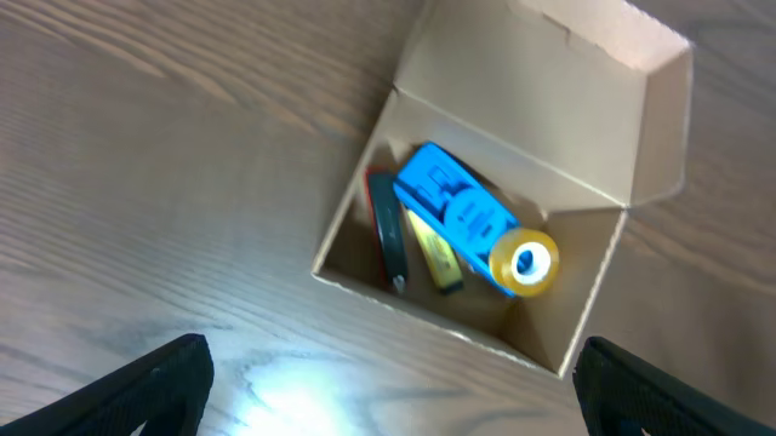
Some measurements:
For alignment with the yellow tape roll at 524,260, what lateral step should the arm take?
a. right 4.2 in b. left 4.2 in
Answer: a
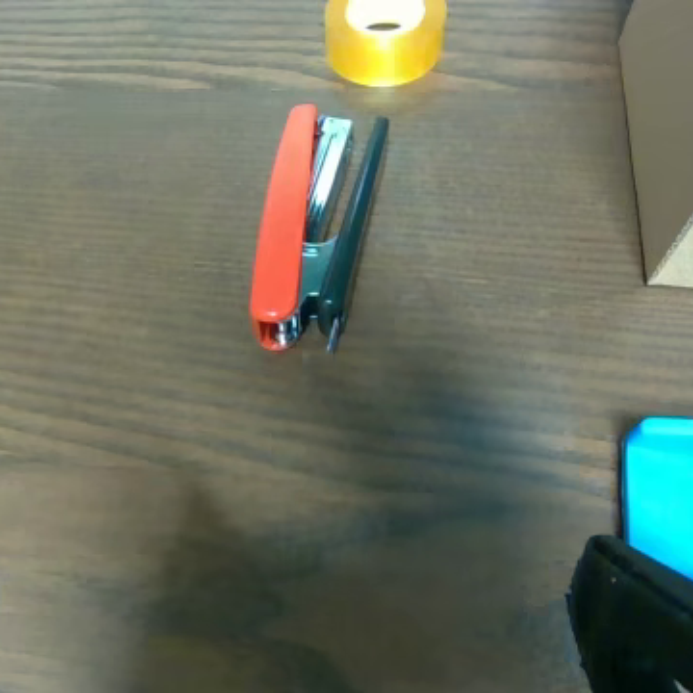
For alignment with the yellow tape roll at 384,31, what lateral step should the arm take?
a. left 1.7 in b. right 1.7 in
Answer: b
